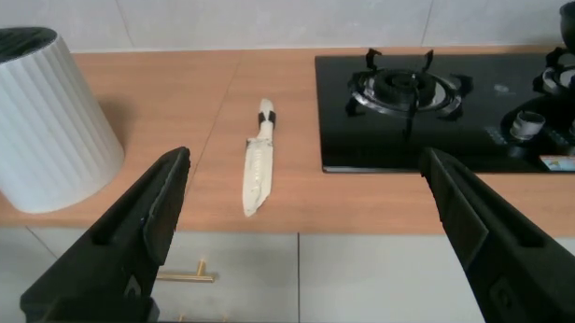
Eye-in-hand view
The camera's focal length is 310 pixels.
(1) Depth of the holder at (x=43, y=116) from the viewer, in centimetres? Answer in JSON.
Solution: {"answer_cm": 35.2}
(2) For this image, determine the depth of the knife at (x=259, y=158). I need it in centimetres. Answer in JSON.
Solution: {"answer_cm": 46.5}
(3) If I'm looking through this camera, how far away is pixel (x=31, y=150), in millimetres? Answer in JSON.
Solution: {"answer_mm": 359}
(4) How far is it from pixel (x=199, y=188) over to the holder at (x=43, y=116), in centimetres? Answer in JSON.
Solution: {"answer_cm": 20.3}
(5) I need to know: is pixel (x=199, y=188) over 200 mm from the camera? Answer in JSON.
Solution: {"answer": true}
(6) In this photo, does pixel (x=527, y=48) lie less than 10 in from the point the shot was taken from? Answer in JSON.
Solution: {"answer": false}
